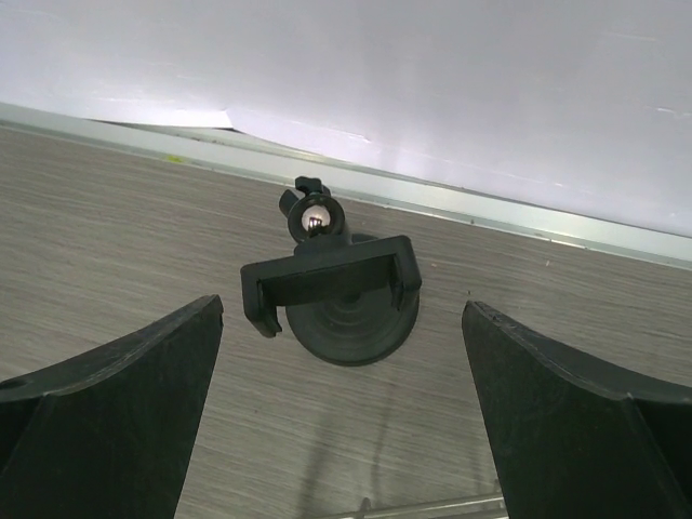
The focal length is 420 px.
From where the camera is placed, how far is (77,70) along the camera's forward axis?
1.357ft

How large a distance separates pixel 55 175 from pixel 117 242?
0.369 ft

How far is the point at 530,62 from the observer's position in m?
0.261

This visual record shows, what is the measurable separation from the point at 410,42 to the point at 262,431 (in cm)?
30.5

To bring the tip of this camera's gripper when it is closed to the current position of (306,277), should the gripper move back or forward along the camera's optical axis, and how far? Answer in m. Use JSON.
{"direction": "forward", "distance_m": 0.026}

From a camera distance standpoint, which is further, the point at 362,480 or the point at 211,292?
the point at 211,292

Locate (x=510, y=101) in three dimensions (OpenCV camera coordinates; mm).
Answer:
(116, -112, 299)

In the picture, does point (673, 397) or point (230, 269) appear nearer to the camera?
point (673, 397)

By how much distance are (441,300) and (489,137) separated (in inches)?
5.46

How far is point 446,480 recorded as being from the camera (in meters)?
0.312

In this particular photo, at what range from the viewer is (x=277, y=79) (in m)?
0.346

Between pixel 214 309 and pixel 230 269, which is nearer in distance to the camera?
pixel 214 309

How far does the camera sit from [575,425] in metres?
0.075

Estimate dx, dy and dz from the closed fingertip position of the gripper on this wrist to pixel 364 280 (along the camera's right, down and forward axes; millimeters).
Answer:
(10, -9, 37)

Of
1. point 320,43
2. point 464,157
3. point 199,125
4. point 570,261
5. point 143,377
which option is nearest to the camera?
point 143,377

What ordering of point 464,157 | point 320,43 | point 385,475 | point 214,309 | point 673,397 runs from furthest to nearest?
1. point 464,157
2. point 385,475
3. point 320,43
4. point 214,309
5. point 673,397

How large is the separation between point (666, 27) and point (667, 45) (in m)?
0.013

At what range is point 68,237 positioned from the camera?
0.409 m

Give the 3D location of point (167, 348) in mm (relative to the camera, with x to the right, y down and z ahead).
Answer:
(-45, 22, 105)

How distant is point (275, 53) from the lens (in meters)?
0.317

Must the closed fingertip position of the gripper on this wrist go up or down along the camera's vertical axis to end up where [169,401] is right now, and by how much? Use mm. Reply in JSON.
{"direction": "down", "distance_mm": 18}

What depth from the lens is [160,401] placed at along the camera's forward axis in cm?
10.2

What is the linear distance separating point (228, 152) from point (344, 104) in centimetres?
14.3

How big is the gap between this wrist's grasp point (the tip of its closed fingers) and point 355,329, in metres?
0.191

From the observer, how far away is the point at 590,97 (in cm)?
27.6

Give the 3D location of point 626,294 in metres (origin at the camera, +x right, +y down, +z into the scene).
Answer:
(0.227, 0.029, 0.341)

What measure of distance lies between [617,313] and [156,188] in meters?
0.429
